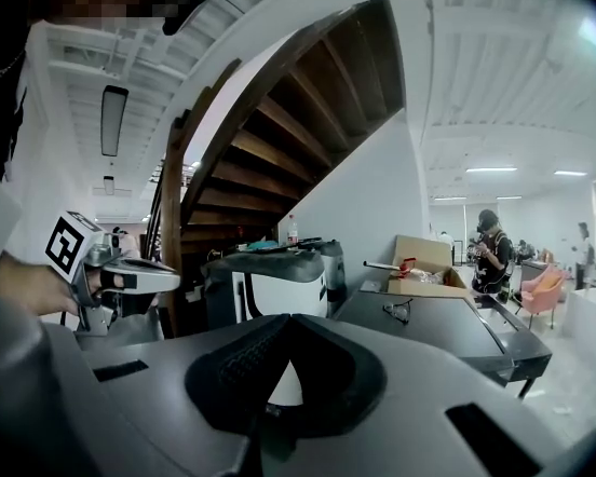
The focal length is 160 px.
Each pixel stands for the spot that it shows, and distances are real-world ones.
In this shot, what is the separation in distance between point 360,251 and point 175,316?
196.4 centimetres

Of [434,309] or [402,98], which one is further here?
[402,98]

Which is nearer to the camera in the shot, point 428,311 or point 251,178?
point 428,311

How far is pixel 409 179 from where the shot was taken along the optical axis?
4.821 ft

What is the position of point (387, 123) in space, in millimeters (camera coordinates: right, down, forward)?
(1011, -1283, 1465)

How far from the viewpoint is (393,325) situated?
514 mm

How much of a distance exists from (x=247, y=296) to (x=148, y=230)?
219.3 cm

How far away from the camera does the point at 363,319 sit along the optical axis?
58.1cm

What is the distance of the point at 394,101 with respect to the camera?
1255 millimetres

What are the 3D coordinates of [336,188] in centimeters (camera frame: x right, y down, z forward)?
(44.7, -58.2, 181.7)

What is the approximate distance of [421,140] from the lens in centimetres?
169.4

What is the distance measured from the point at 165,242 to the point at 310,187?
5.326 ft

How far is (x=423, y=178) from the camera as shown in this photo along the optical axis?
1690mm

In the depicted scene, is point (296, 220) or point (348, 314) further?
point (296, 220)

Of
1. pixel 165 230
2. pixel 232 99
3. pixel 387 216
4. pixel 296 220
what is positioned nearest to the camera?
pixel 232 99

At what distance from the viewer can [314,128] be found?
125.6cm

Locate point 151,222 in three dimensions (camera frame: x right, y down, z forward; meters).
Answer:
(-1.902, -0.188, 1.683)

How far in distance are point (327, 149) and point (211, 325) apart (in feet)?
6.225

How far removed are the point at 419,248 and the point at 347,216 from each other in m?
0.836

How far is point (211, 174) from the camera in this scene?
1001mm

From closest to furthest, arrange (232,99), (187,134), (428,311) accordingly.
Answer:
(428,311) → (232,99) → (187,134)

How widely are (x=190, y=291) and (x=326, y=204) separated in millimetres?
1805

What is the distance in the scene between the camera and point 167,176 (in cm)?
112.7
